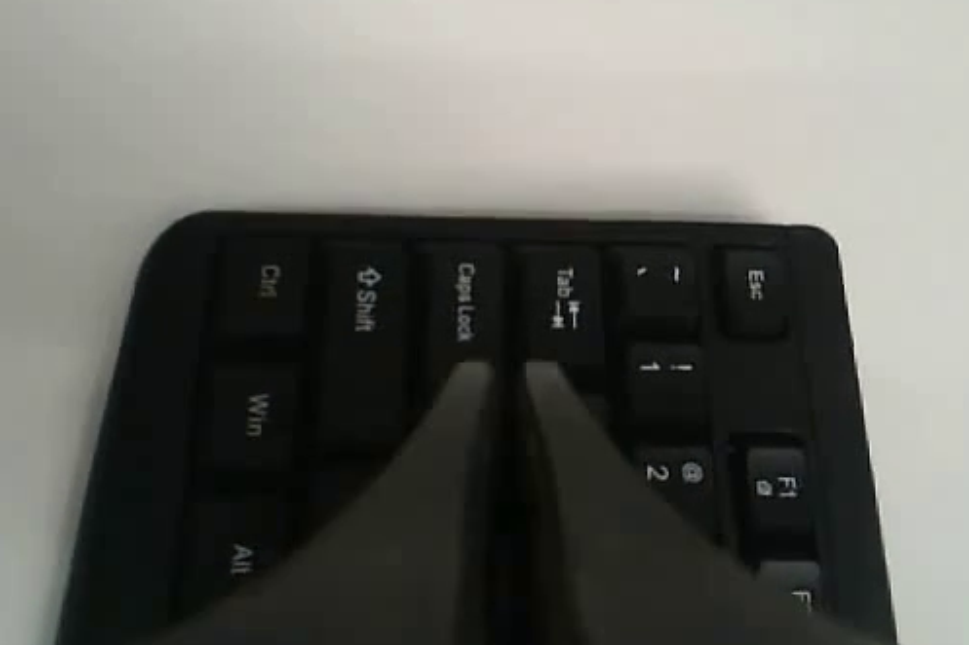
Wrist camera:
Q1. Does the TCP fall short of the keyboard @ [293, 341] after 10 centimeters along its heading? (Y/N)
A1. N

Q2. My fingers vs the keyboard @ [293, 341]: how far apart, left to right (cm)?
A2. 3.8 centimeters left

